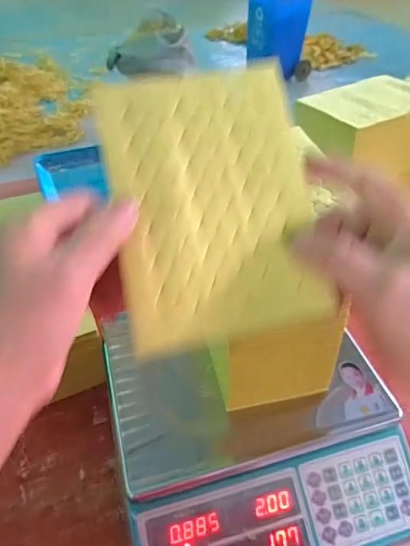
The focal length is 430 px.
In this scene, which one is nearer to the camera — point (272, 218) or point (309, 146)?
point (272, 218)

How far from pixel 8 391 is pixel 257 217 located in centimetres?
16.3

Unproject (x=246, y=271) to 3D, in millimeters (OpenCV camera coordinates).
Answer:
(25, -1, 250)

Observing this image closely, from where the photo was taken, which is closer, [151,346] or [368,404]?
[151,346]

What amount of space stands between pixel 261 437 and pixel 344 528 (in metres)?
0.115

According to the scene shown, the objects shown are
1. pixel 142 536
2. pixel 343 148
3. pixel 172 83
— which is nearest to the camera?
pixel 172 83

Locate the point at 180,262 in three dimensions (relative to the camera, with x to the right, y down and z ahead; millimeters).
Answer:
(-14, -6, 246)

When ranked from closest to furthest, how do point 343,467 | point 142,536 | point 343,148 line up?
point 142,536 → point 343,467 → point 343,148

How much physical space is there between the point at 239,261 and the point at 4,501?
427 millimetres

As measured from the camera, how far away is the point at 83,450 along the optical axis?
0.519 m

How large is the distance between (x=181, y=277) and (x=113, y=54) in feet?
7.799

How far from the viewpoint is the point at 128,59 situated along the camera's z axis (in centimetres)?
219.1

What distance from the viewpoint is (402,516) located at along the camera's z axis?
1.430 ft

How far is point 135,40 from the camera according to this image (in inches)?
86.45

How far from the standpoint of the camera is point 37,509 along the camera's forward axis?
47.4cm

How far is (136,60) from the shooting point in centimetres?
219.3

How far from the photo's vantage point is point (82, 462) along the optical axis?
0.510 metres

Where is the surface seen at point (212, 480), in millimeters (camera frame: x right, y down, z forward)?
(7, 209, 427)

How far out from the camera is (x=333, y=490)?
1.422 feet

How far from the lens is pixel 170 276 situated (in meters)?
0.244

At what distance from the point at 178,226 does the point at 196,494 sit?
0.298 metres

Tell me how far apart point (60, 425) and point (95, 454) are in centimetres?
6.4
